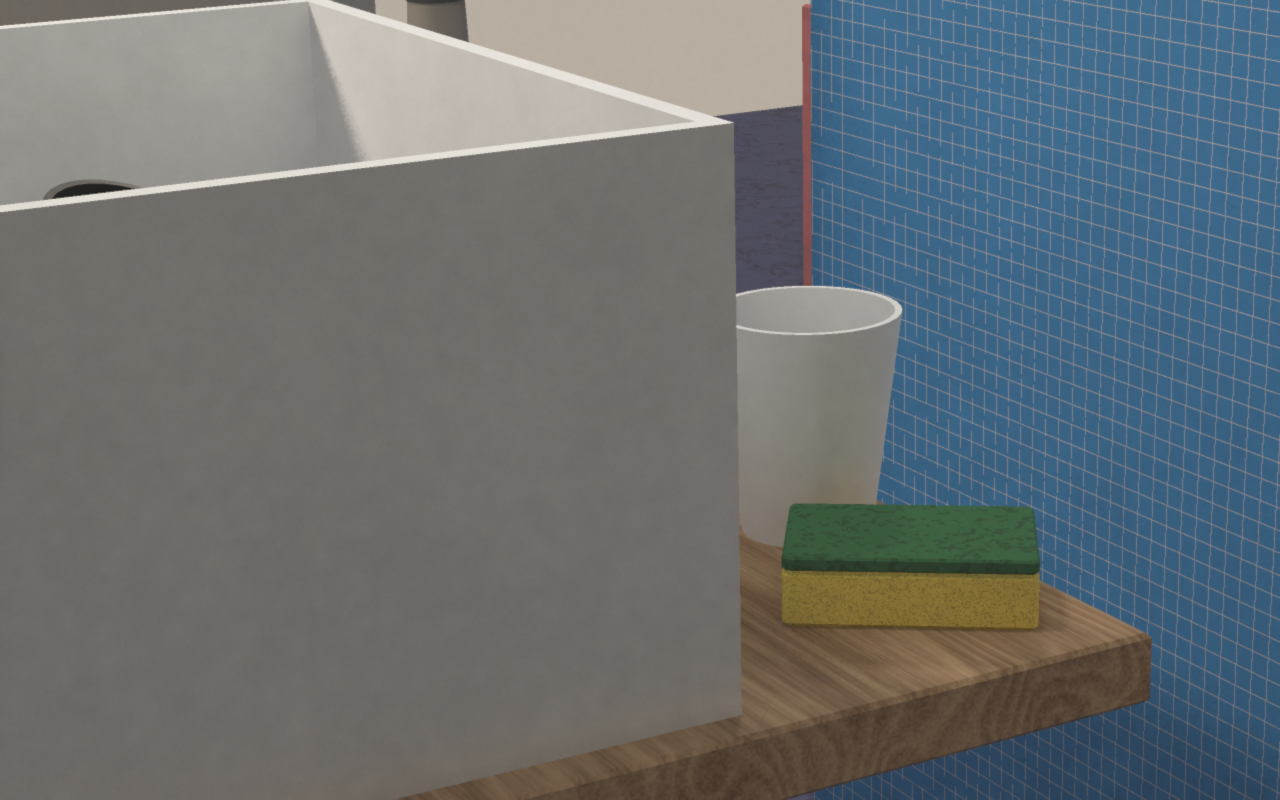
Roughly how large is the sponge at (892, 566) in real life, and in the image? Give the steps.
Physical span ≈ 10.1 cm
Edge pixels: (782, 565), (1039, 568)
Span in pixels = sqrt((1039 - 782)^2 + (568 - 565)^2) = 257 px
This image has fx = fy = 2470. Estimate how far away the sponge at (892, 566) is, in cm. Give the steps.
Depth = focal length * physical span / span in pixels = 2470 * 10.1 / 257 = 97.1 cm
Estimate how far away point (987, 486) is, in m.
1.682
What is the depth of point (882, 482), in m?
1.799
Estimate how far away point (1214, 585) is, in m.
1.488
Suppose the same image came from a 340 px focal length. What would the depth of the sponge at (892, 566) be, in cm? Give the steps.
Depth = focal length * physical span / span in pixels = 340 * 10.1 / 257 = 13.4 cm
